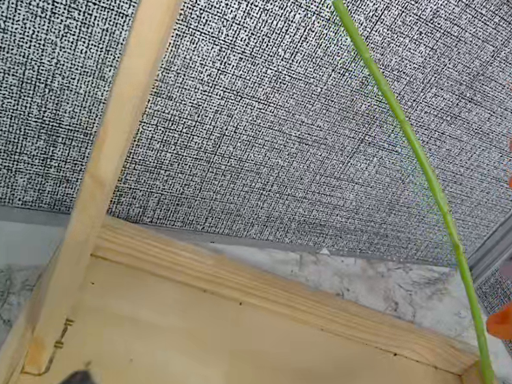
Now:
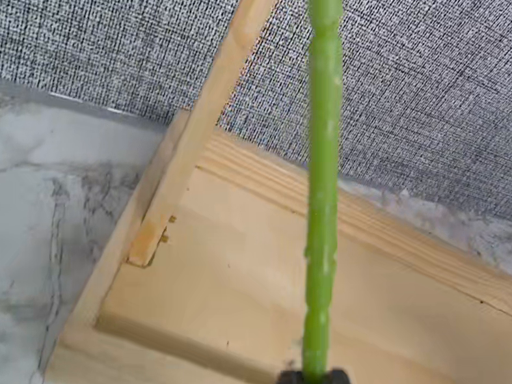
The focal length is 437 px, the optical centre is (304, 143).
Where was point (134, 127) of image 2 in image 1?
[41, 224]
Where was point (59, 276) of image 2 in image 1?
out of view
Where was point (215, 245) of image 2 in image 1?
[118, 339]
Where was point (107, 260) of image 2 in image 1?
out of view
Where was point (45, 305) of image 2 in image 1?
out of view
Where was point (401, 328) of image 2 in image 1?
out of view
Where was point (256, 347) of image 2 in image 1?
out of view
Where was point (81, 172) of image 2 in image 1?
out of view
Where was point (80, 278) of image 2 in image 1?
out of view
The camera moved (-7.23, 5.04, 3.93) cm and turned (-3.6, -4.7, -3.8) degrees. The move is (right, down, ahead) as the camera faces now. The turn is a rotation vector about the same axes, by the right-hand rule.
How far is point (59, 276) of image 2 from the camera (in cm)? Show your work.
Match in image 1: out of view, so can't triangulate
Estimated depth ~ 32.4 cm
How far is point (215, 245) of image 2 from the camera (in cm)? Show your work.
Match in image 1: (118, 339)
Lens distortion: small, but non-square pixels can throw off triangulation
Estimated depth ~ 40.2 cm
